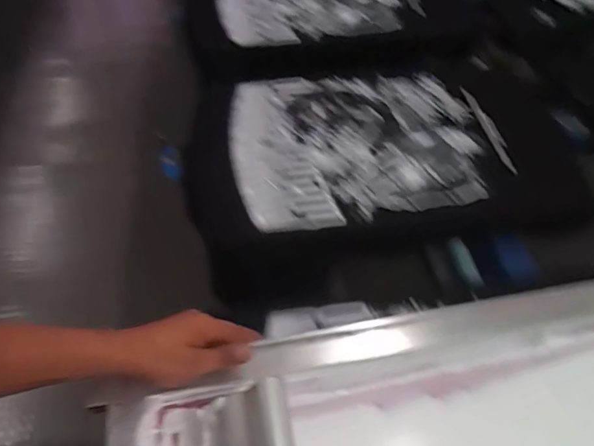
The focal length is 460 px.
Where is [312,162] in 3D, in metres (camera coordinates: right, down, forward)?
(0.026, -0.104, 0.783)

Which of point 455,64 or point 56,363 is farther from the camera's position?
point 455,64

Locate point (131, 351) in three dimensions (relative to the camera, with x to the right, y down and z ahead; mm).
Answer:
(-153, 118, 412)

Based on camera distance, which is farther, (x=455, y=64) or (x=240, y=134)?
(x=455, y=64)

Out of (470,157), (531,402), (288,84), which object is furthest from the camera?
(288,84)

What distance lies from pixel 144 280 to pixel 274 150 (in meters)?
1.415

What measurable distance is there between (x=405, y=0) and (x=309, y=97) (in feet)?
1.303

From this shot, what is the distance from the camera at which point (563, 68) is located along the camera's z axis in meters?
1.011

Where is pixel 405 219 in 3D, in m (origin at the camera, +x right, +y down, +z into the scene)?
(0.175, -0.006, 0.749)

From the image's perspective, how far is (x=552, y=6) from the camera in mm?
1044

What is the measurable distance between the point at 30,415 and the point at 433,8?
1.523 metres

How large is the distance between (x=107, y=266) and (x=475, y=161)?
163.1 centimetres

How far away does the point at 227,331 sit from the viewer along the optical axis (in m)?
0.456

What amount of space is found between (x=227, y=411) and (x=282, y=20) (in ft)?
3.112

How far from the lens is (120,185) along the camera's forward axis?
1.763 metres

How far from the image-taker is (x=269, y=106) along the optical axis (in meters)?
0.853

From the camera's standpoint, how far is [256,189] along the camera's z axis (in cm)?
76.0

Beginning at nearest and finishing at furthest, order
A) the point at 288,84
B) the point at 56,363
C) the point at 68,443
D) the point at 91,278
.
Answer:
the point at 56,363 → the point at 288,84 → the point at 68,443 → the point at 91,278

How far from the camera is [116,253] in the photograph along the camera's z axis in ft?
6.235

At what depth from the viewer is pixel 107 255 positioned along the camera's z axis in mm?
1897

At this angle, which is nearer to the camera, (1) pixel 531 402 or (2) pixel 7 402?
(1) pixel 531 402

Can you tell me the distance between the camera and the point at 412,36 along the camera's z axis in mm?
1021

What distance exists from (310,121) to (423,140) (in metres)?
0.204
